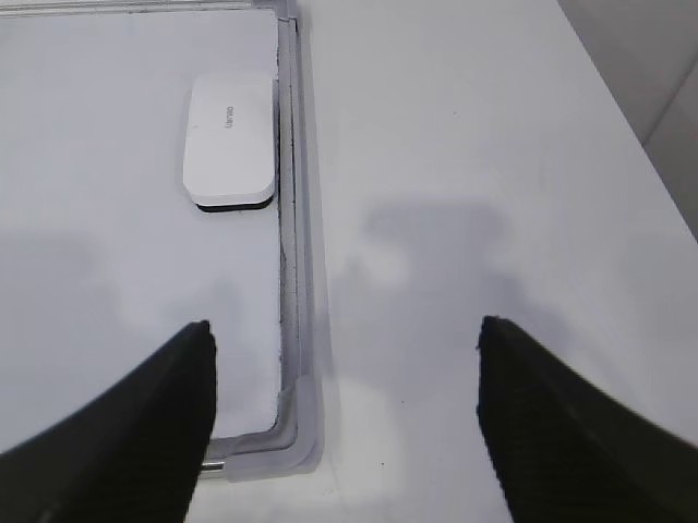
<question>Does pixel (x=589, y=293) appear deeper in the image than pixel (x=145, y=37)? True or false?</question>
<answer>False</answer>
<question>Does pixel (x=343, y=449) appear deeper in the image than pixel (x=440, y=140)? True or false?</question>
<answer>False</answer>
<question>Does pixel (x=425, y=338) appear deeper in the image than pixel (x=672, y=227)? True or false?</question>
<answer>False</answer>
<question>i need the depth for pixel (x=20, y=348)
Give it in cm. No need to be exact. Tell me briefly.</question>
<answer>Depth: 29 centimeters.</answer>
